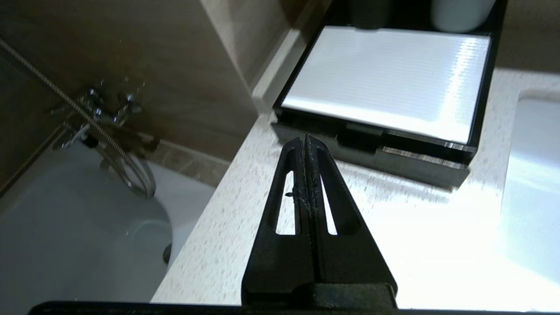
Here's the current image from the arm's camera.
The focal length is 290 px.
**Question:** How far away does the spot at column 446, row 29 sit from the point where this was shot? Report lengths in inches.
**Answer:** The spot at column 446, row 29 sits about 13 inches away.

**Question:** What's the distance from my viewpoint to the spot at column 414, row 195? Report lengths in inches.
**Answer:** It's 12 inches away.

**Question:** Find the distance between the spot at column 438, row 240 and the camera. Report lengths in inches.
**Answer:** Maybe 11 inches.

